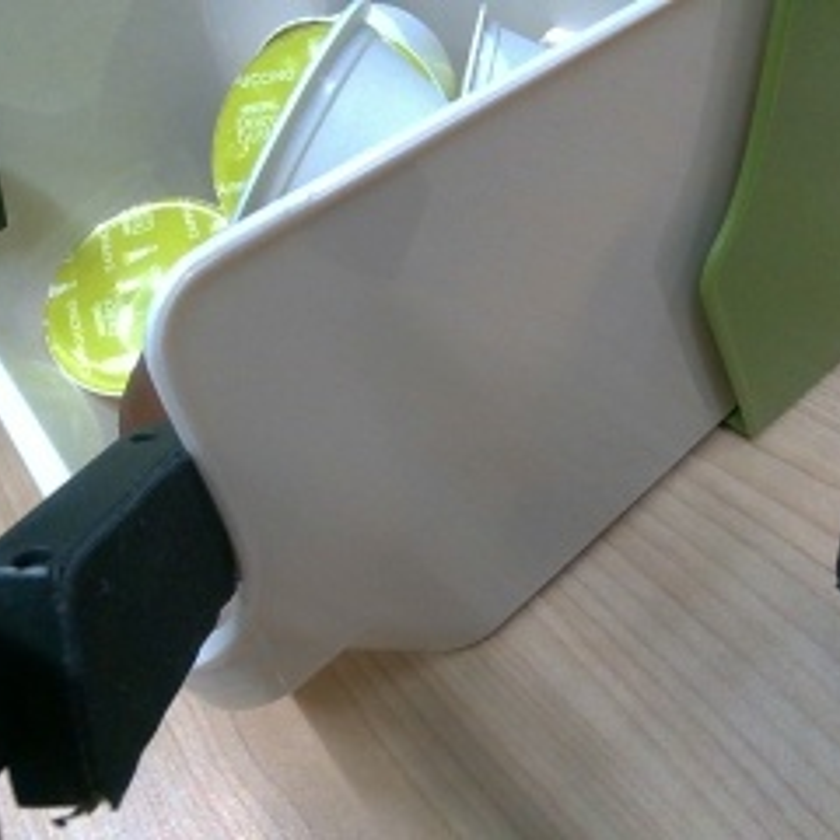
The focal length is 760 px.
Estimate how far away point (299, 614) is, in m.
0.10
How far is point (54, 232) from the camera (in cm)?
18.4
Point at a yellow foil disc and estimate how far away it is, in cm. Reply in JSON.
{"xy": [113, 271], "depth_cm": 17.9}
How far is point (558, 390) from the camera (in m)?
0.12
